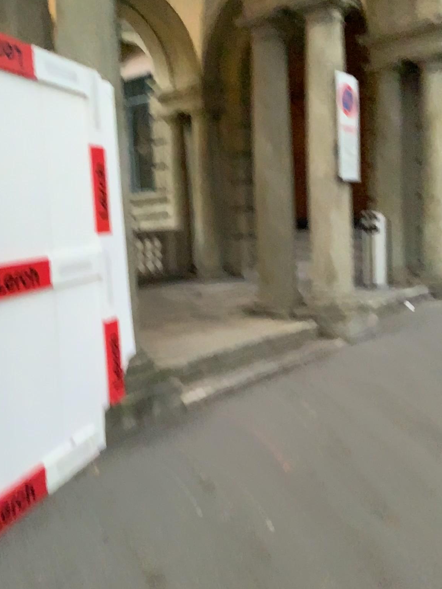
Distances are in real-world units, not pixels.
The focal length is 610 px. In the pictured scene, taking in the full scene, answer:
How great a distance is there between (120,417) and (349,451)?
1.36 meters

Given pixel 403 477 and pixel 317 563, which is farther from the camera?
pixel 403 477

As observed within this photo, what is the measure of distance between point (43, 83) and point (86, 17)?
112 centimetres

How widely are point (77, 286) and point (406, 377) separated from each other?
2845 mm

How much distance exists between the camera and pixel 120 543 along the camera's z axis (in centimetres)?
257

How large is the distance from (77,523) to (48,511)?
185 millimetres

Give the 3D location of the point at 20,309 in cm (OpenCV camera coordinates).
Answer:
(-90, 6, 272)

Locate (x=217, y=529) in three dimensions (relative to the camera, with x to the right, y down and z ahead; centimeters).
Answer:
(-1, 100, 266)

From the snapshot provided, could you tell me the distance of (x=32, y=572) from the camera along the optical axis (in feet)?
7.85

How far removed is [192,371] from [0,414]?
2147 millimetres

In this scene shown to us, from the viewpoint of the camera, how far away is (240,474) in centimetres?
319

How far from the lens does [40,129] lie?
2.85 meters

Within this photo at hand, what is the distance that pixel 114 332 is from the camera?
3.52 meters

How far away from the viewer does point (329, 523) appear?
8.76 ft

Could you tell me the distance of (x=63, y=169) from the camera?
3046 millimetres

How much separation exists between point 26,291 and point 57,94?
100cm

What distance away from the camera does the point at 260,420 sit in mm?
4007

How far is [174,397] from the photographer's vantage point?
13.4 ft

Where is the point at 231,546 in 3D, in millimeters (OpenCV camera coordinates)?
(45, 1020, 2520)
